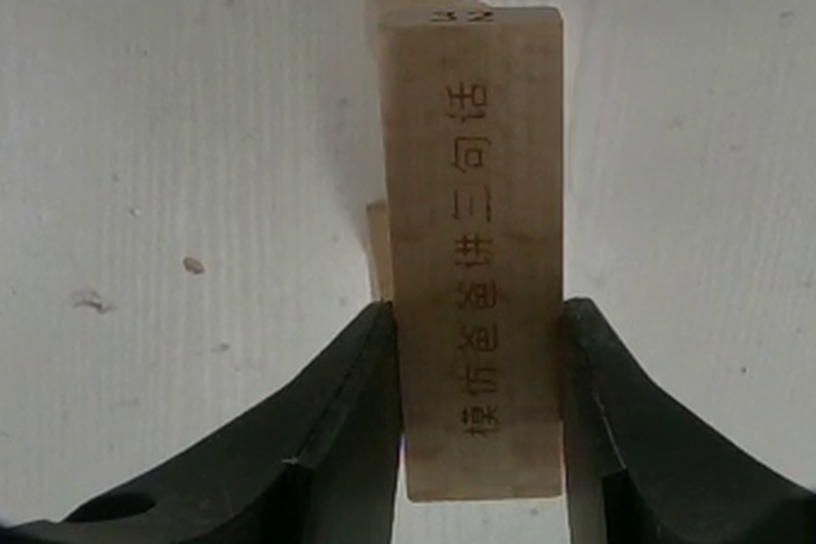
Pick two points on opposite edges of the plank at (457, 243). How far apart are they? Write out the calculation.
Real size ~ 2.5 cm
Opposite edges: (390, 244), (561, 242)
Apparent size = sqrt((561 - 390)**2 + (244 - 242)**2) = 171 px
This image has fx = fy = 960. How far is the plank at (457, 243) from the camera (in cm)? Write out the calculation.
Distance = focal length * real size / apparent size = 960 * 2.5 / 171 = 14.0 cm
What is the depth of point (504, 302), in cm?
14.0
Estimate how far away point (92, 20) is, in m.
0.23
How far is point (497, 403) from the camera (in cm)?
14.4
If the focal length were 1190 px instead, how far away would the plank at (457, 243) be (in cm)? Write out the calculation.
Distance = focal length * real size / apparent size = 1190 * 2.5 / 171 = 17.4 cm
